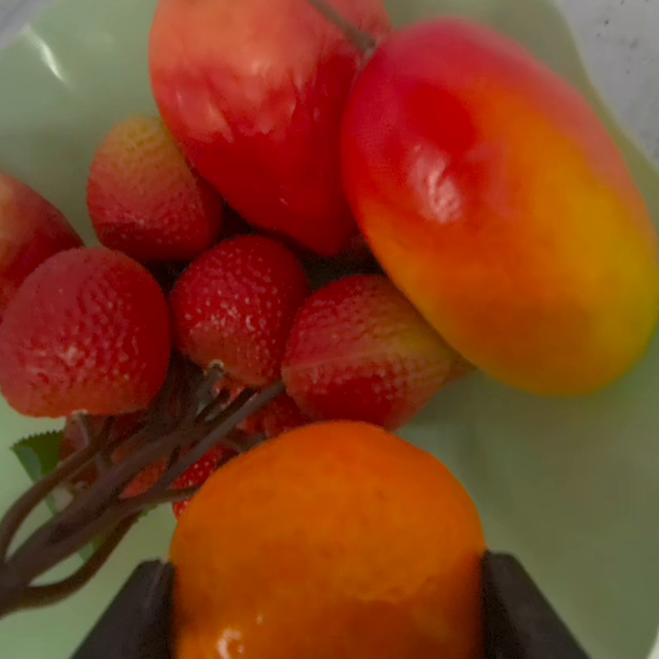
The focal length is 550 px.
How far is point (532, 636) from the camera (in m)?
0.073
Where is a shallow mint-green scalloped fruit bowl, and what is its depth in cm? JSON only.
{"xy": [568, 468], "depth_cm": 12.5}
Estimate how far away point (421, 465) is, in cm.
9.9
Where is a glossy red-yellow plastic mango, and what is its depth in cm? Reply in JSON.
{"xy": [486, 179], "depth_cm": 8.9}
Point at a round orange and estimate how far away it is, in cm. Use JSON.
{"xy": [328, 540], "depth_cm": 8.5}
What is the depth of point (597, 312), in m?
0.096
